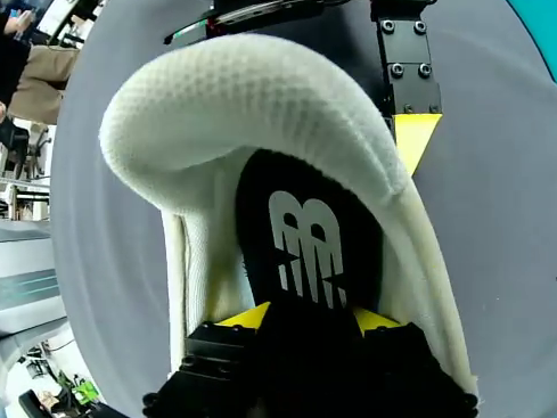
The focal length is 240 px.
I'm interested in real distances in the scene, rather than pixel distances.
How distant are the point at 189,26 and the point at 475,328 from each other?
0.794 ft

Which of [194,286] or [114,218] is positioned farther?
[114,218]

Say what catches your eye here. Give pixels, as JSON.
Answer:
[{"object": "dark insole", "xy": [304, 226]}]

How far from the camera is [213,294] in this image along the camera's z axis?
97 mm

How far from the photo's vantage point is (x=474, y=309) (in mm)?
101

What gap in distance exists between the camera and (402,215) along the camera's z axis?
0.061 m

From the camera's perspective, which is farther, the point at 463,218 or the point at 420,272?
the point at 463,218

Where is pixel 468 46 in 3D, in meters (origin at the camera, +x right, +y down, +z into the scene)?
(0.131, -0.123, 0.101)

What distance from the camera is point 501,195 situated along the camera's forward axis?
98mm

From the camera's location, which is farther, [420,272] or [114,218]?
[114,218]

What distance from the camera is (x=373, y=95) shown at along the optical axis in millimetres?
123

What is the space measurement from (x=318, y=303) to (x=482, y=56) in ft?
0.660

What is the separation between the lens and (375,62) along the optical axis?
0.122 meters

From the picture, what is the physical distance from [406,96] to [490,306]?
138 millimetres

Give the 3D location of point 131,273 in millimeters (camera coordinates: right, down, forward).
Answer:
(-133, 56, 180)

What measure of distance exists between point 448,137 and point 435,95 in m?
0.054

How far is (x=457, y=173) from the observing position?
4.26 inches

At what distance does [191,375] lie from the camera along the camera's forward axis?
5.9cm
